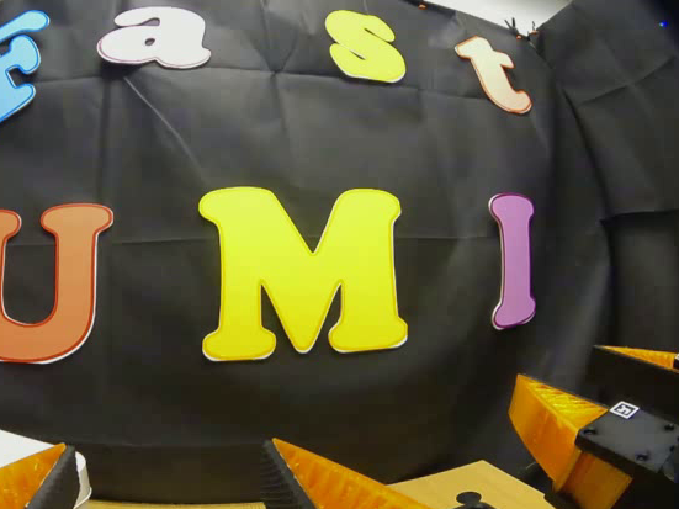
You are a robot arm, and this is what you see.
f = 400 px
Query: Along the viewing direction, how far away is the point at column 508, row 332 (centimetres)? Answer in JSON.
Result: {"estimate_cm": 79.1}
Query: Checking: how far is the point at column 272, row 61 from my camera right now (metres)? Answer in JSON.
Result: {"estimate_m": 0.724}
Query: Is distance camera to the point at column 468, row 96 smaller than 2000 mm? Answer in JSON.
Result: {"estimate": true}
